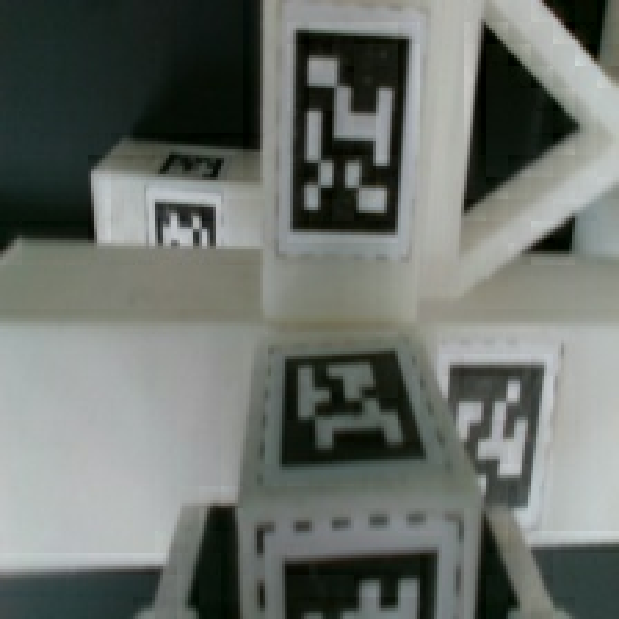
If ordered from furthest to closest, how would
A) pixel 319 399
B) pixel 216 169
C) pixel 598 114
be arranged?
pixel 216 169 > pixel 598 114 > pixel 319 399

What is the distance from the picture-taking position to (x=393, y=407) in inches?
2.73

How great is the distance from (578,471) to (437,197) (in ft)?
0.153

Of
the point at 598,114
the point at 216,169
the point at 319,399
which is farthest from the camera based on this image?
the point at 216,169

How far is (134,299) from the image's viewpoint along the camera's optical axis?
0.089 m

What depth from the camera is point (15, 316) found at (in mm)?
83

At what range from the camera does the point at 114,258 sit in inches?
3.97

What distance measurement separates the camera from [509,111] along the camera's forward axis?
0.571 ft

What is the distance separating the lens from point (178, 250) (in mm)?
105

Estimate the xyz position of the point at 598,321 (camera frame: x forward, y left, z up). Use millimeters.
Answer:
(91, -59, -2)

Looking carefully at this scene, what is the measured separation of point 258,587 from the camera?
0.196ft

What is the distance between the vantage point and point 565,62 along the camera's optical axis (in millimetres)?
88

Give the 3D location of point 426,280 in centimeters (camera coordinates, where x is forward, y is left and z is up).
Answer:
(9.4, -2.4, 0.3)

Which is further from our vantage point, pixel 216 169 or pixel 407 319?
pixel 216 169

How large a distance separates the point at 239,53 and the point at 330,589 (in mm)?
133

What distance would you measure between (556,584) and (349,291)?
19.5 centimetres

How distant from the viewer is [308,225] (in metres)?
0.082

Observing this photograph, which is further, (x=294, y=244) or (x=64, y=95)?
(x=64, y=95)

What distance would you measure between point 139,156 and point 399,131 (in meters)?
0.110

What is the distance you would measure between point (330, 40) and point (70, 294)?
0.195 ft

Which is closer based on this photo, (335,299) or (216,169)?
(335,299)

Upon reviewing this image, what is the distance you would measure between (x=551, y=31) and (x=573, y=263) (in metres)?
0.038

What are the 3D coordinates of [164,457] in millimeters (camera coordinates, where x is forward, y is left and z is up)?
(88, 30, -17)
